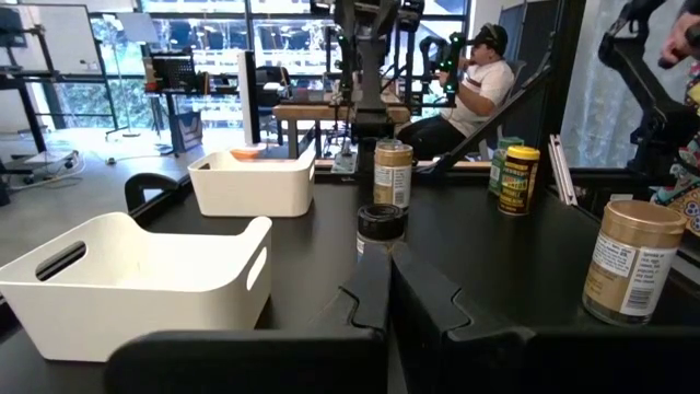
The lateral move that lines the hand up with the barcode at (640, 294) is 262 mm right.
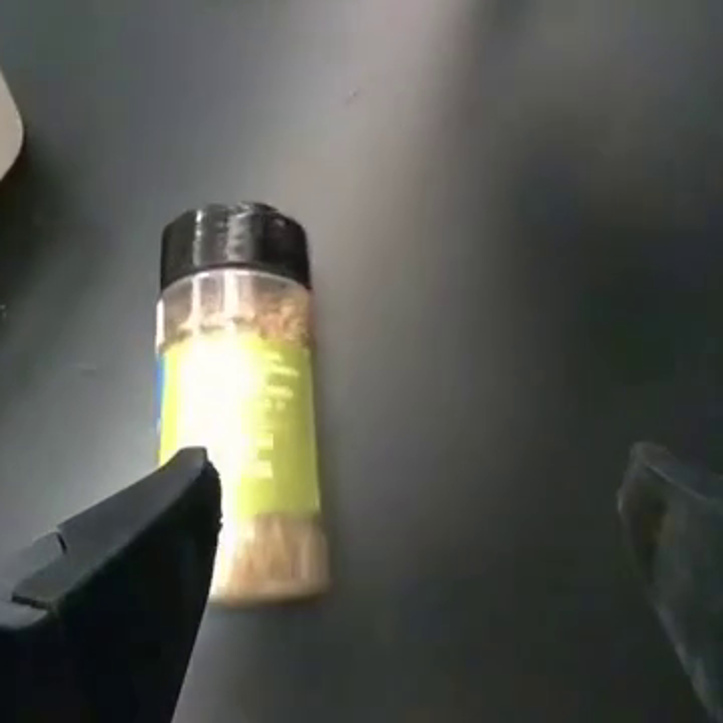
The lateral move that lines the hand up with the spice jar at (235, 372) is 44 mm left.
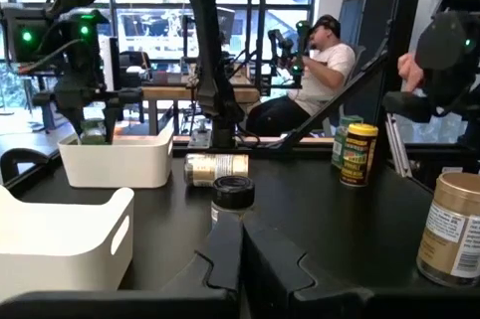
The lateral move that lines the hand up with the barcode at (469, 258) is 257 mm right.
